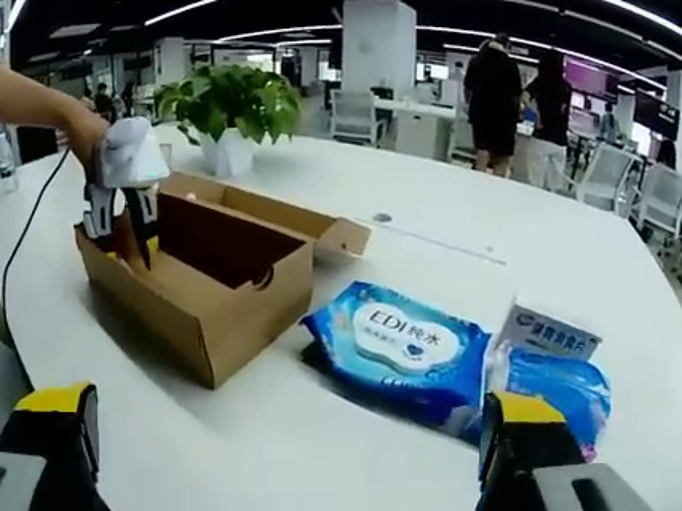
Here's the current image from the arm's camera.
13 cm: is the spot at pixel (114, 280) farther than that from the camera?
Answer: Yep.
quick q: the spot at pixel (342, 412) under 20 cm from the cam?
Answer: Nope.
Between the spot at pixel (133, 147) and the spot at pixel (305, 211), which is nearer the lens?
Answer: The spot at pixel (133, 147).
